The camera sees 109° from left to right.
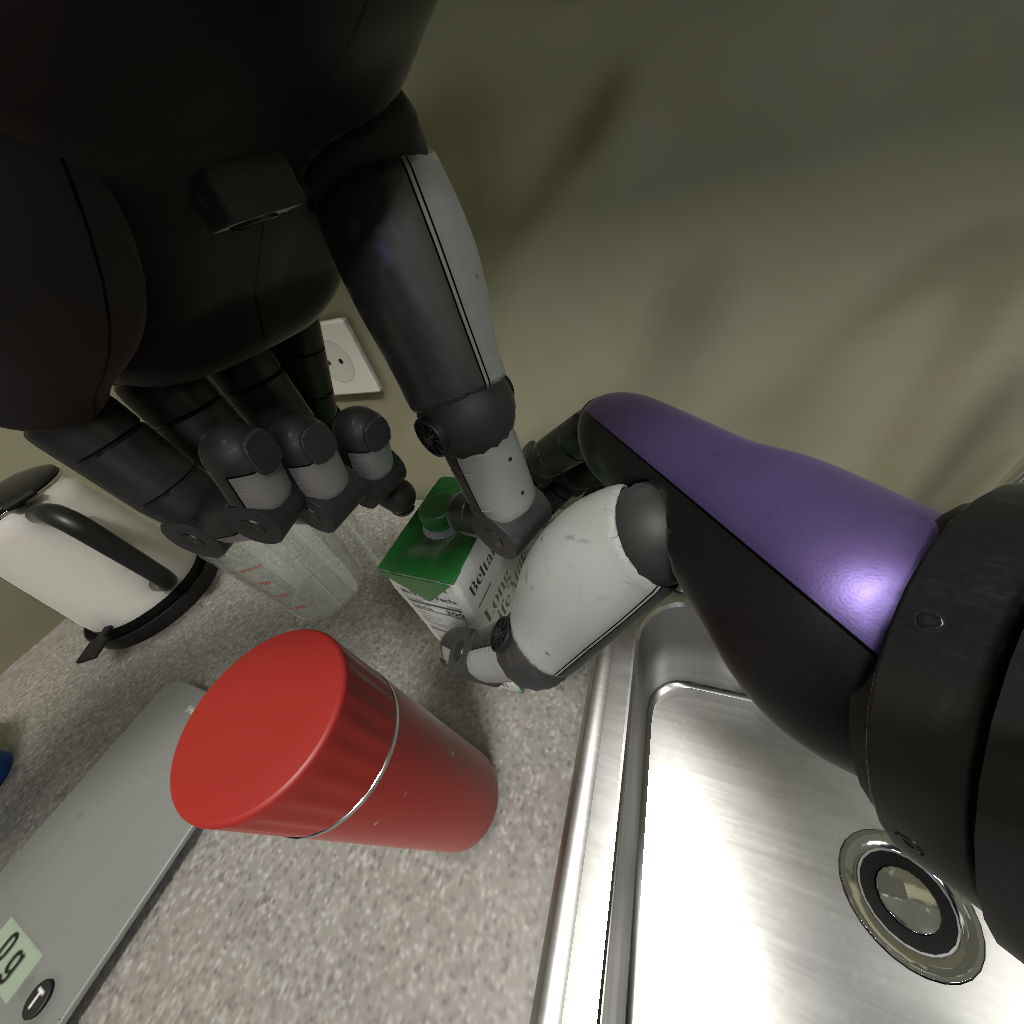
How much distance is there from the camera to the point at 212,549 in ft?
0.505

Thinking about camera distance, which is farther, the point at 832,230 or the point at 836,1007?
the point at 836,1007

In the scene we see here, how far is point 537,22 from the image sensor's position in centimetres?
20.5

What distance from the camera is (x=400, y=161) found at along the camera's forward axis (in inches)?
3.87

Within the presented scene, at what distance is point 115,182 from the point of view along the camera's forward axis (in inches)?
2.65

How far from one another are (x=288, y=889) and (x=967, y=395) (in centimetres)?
63.9

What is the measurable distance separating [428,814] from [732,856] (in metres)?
0.350

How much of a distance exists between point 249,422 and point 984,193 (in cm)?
41.6

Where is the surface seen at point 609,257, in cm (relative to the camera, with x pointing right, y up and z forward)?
(7.4, 19.3, 27.5)

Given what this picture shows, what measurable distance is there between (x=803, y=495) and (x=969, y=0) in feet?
0.905

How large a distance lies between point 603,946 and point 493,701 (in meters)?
0.167

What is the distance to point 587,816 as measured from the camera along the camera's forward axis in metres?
0.269

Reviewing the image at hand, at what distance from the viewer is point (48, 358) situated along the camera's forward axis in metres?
0.083

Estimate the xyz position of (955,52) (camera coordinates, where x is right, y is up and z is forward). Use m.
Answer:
(0.212, 0.220, 0.174)

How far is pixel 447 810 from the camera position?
0.706ft

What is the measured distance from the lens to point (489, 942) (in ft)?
0.785

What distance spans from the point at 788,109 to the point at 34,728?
3.043 ft

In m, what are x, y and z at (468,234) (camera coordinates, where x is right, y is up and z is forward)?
(-0.014, 0.091, 0.119)

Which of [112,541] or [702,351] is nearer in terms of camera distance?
[702,351]

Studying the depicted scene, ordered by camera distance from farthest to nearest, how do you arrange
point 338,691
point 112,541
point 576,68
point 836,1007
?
point 112,541 → point 836,1007 → point 576,68 → point 338,691

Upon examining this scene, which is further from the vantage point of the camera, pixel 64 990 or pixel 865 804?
pixel 865 804

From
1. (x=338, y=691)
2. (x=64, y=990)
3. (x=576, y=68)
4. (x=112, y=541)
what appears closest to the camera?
(x=338, y=691)

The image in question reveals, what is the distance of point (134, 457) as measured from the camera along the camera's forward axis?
12.8 cm
